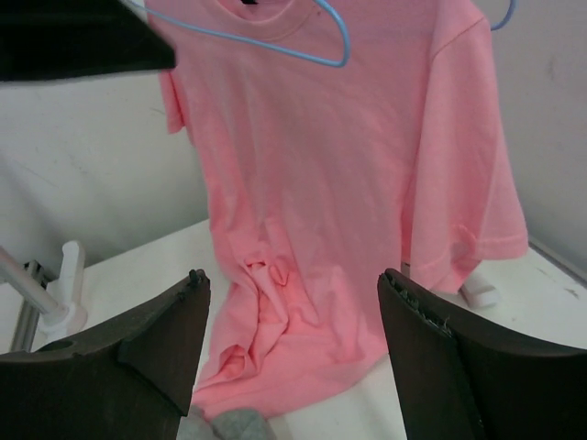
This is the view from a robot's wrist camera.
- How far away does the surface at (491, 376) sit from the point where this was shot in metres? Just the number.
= 0.063
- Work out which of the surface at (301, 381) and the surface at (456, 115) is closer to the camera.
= surface at (456, 115)
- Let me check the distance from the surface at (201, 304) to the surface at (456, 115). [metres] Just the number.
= 0.197
